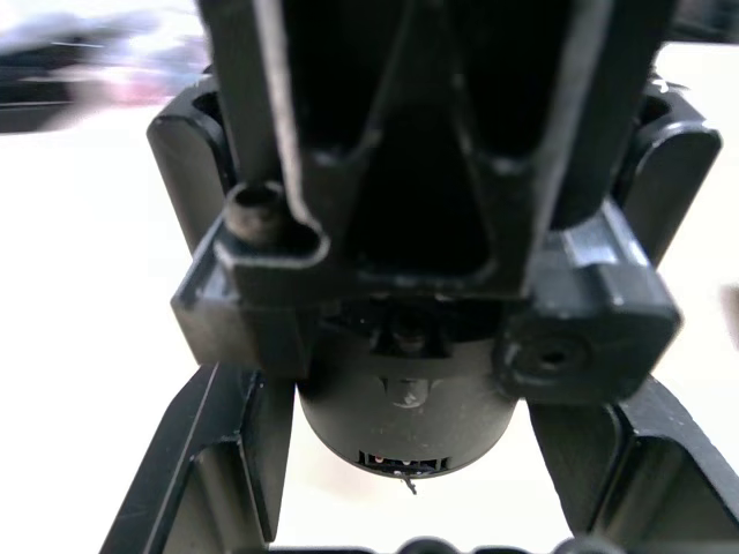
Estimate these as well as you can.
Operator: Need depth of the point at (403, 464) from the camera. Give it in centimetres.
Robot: 7.9
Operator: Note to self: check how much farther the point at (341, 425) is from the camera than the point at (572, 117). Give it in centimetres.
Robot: 4.1
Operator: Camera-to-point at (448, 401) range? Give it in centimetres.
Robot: 6.8
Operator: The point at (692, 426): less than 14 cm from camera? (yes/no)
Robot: yes
